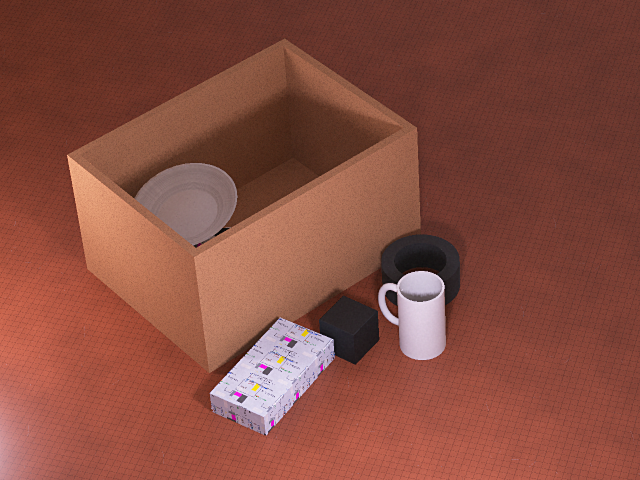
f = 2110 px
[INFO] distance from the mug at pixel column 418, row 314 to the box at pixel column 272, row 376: 0.2 meters
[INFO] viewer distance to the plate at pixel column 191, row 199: 3.1 meters
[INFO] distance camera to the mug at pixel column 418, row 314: 2.9 meters
